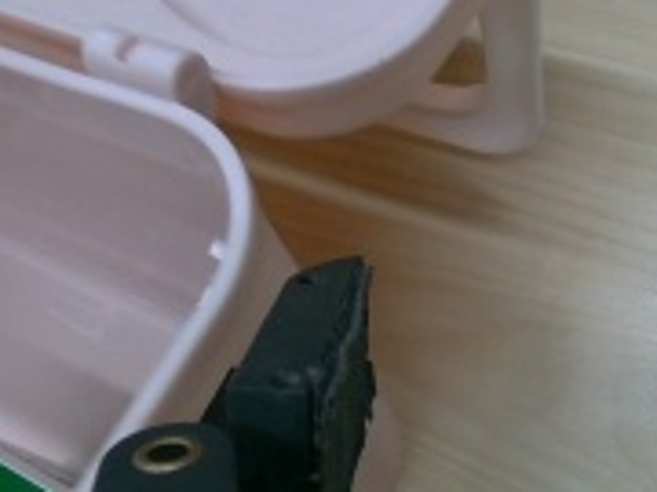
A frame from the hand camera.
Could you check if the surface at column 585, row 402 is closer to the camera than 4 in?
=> nope
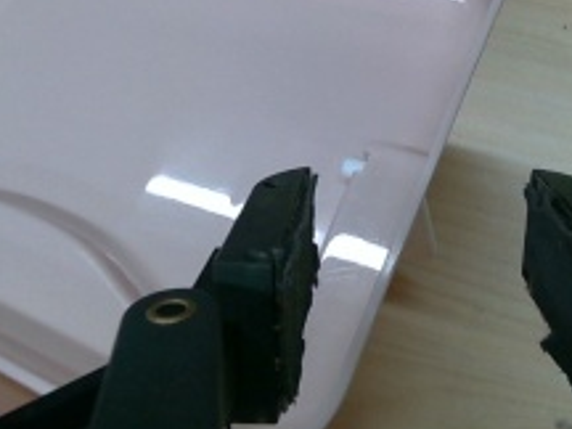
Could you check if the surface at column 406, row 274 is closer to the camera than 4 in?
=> nope
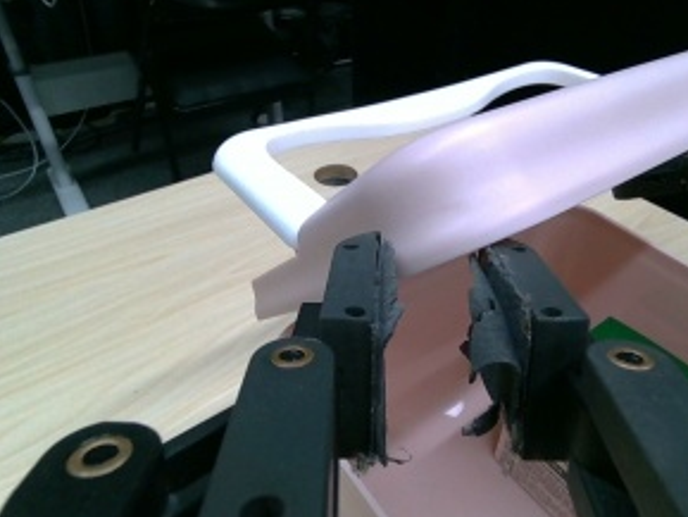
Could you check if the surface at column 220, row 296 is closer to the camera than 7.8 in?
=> nope
